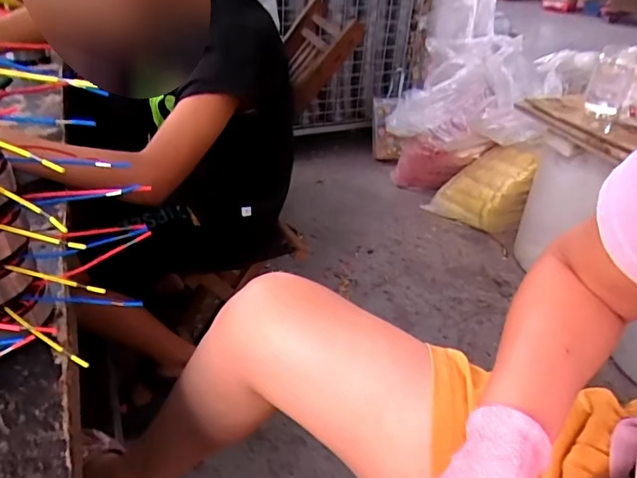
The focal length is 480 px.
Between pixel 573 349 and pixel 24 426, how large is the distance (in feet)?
1.27

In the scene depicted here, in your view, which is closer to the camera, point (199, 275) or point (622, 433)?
point (622, 433)

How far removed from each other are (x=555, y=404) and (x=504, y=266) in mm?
1181

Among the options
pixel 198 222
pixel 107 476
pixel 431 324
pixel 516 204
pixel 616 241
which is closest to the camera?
pixel 616 241

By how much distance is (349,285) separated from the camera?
4.353 ft

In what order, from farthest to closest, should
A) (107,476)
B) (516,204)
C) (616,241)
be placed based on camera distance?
(516,204)
(107,476)
(616,241)

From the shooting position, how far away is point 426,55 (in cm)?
182.9

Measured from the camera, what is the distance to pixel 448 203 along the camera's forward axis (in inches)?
62.17

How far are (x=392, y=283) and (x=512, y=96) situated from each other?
64.3 cm

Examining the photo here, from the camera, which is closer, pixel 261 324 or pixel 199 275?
pixel 261 324

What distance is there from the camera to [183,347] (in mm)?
953

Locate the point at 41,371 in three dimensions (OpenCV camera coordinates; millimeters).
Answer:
(-219, 104, 383)

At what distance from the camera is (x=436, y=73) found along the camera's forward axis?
156.5 cm

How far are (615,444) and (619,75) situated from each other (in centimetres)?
101.8

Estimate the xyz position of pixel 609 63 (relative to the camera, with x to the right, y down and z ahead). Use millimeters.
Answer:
(652, -393, 1085)

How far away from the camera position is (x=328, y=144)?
6.041 ft

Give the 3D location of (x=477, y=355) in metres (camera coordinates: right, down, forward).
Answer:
(0.374, 0.275, 1.140)

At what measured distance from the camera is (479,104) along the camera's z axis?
1466mm

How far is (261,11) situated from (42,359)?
567mm

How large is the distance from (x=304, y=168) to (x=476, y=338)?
2.898 feet

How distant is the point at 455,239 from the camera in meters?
1.51

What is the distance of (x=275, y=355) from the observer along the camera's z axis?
16.82 inches

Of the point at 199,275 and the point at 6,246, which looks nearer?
the point at 6,246
